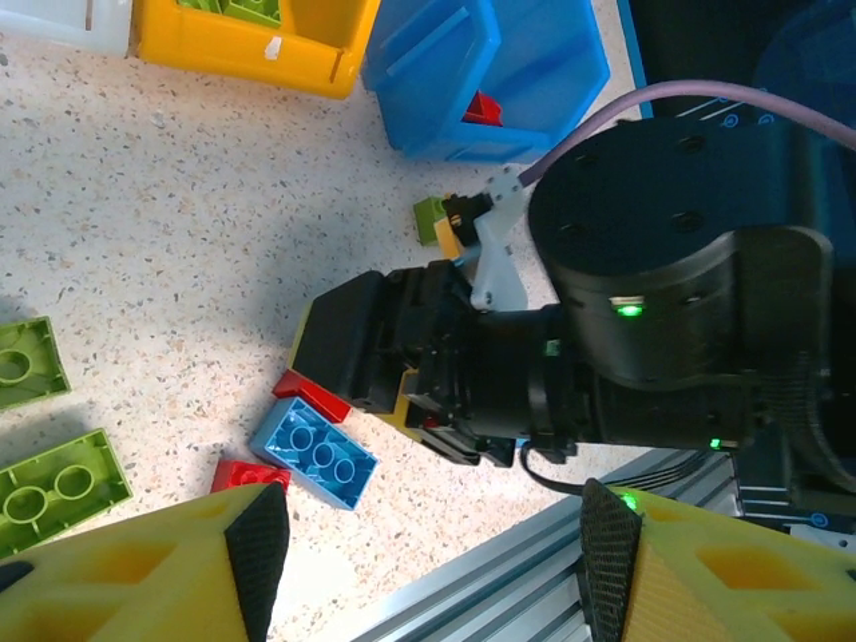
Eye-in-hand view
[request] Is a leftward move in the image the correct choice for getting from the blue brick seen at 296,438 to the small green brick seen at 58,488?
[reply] yes
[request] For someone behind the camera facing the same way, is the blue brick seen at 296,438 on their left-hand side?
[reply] yes
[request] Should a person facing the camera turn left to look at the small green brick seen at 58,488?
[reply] no
